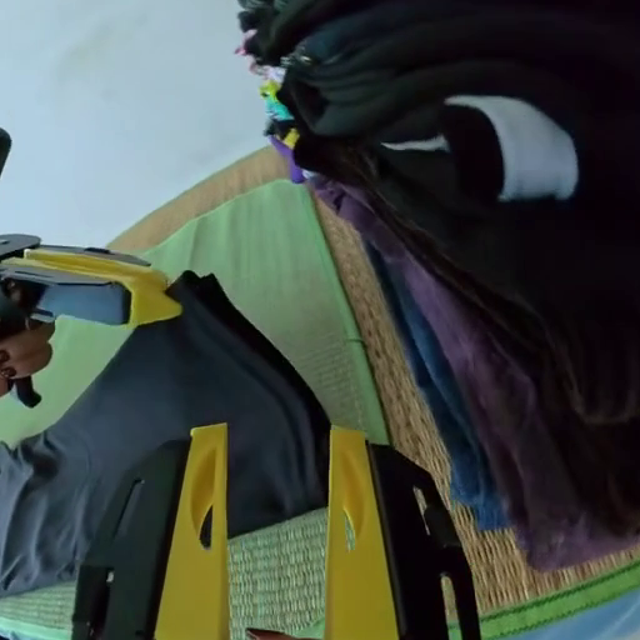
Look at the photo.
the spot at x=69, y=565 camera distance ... 0.31 metres
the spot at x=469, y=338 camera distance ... 0.24 metres
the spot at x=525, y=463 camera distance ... 0.18 metres
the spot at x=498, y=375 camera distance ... 0.21 metres
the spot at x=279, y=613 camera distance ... 0.23 metres
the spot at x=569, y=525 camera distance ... 0.14 metres
